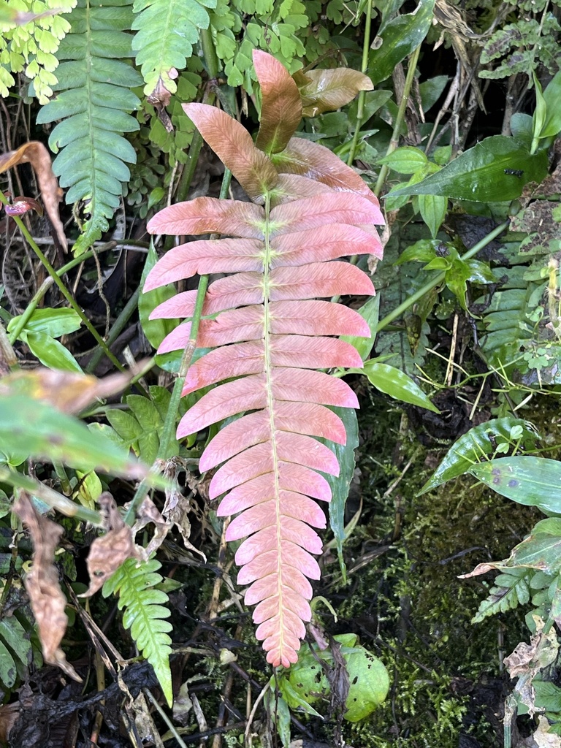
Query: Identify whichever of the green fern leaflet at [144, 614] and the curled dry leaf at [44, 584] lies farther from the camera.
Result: The green fern leaflet sits farther back.
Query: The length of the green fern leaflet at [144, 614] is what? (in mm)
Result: I'd guess 74 mm.
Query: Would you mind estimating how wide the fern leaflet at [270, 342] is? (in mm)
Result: It's about 93 mm across.
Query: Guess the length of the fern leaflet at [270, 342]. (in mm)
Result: Looks like 274 mm.
